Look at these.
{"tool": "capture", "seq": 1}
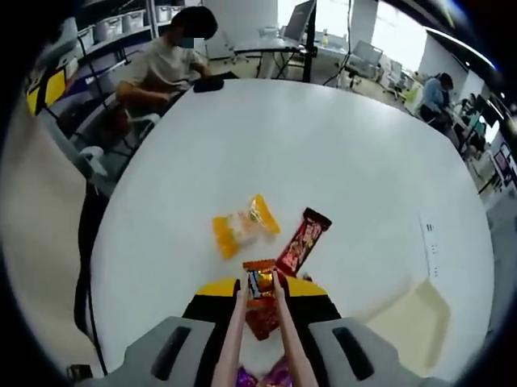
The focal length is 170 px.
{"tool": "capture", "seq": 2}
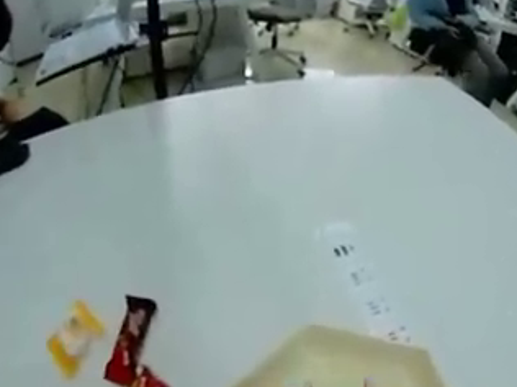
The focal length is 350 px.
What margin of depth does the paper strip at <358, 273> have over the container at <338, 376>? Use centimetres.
about 9.7 centimetres

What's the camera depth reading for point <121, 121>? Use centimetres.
about 65.2 centimetres

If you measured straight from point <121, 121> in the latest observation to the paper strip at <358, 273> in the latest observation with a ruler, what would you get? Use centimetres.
about 53.6 centimetres

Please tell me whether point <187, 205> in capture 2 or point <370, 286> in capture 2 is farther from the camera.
point <187, 205> in capture 2

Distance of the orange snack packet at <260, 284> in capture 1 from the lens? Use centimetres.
about 12.0 centimetres

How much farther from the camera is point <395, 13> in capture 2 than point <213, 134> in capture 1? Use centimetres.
304.6 centimetres

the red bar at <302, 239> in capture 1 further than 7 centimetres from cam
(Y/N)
Y

